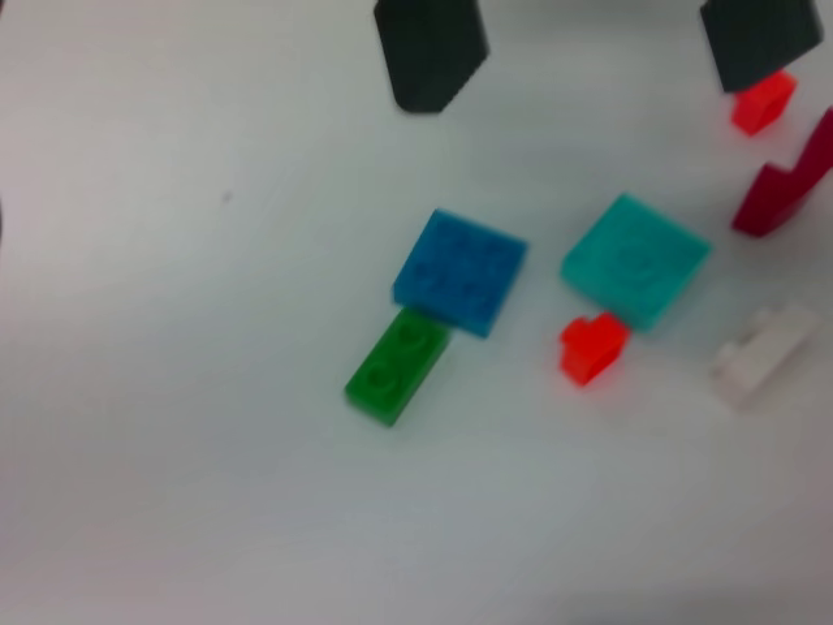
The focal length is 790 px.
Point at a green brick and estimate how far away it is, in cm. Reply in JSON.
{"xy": [397, 366], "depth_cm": 22.7}
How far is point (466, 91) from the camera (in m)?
0.284
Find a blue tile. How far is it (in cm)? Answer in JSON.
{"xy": [458, 270], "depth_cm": 24.0}
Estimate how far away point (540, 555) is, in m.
0.208
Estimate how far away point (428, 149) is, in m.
0.273
